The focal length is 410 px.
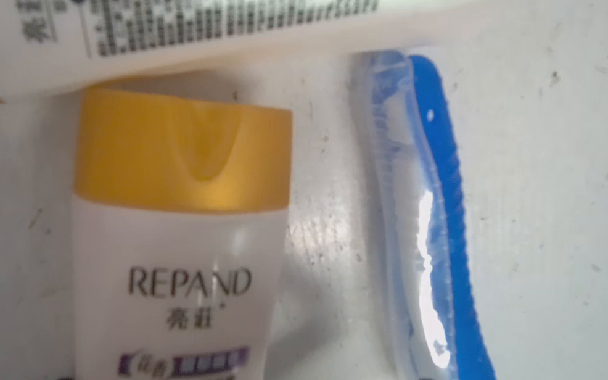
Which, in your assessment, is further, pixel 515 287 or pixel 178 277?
pixel 515 287

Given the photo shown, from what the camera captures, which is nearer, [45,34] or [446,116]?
[45,34]

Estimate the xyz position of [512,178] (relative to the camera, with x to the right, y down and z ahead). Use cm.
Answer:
(5.8, -0.4, 13.4)

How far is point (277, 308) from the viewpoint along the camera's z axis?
10.9cm

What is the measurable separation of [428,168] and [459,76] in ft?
0.091

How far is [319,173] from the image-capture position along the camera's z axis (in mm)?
106

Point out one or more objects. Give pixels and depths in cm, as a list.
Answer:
- gold cap (183, 153): 6.1 cm
- blue toothbrush (431, 240): 11.2 cm

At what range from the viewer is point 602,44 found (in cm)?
13.7

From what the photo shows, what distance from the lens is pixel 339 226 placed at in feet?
0.367

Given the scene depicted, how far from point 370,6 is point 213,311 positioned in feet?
0.185

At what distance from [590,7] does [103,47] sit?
135 mm

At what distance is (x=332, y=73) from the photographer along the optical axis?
10.1 cm

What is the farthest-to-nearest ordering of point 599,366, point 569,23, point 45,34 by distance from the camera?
1. point 599,366
2. point 569,23
3. point 45,34

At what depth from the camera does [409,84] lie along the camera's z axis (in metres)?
0.100

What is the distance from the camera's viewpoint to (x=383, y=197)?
114 millimetres

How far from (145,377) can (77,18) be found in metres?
0.054

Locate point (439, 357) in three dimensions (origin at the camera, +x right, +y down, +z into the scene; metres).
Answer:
(0.034, 0.041, 0.124)

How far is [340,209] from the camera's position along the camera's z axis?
11.1cm
